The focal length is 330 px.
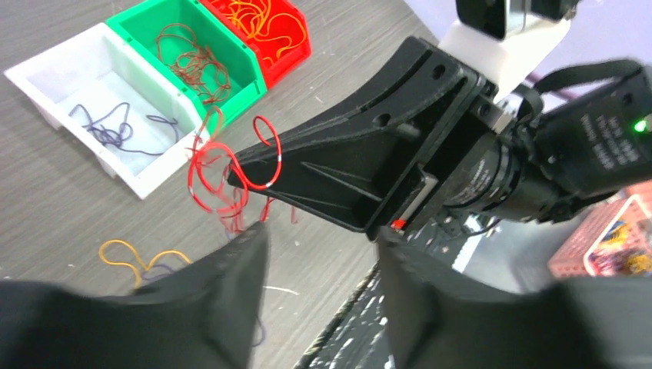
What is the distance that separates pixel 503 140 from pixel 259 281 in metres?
0.155

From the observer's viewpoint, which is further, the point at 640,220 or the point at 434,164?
the point at 640,220

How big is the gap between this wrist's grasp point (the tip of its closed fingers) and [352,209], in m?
0.046

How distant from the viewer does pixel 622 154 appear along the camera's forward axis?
161 millimetres

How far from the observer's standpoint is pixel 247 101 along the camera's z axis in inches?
19.45

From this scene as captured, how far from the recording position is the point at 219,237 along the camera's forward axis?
0.456 metres

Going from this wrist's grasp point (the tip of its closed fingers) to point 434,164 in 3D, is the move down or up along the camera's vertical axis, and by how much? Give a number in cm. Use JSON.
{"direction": "up", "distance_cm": 2.9}

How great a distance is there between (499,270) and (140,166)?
64.4 cm

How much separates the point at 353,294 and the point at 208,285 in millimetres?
461

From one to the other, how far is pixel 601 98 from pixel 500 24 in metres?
0.070

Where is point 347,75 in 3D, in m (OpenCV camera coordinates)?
(0.041, -0.211, 0.632)

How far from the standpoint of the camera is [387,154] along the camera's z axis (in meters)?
0.173

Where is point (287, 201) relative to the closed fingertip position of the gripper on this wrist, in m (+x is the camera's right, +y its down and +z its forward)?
(-0.018, -0.010, 0.027)

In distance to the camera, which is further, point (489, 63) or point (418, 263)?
point (489, 63)

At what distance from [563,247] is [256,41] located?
2.479 ft

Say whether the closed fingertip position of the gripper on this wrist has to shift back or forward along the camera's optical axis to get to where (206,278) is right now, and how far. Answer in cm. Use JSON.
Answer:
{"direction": "back", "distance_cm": 6.9}

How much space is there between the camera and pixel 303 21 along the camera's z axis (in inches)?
20.97

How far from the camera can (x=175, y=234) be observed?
1.427 ft

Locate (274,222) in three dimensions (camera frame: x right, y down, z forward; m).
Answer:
(-0.076, 0.053, 0.493)

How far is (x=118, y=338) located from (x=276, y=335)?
0.441 m

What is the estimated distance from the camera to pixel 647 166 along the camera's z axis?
0.521 feet

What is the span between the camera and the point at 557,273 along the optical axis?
2.245ft

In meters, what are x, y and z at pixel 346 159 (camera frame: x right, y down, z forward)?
(0.011, -0.014, 0.172)

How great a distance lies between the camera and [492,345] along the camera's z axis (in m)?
0.051

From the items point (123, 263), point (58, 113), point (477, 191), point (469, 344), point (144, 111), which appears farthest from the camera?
point (144, 111)

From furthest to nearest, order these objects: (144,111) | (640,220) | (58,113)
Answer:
(640,220) > (144,111) > (58,113)

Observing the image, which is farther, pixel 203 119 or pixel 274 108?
pixel 274 108
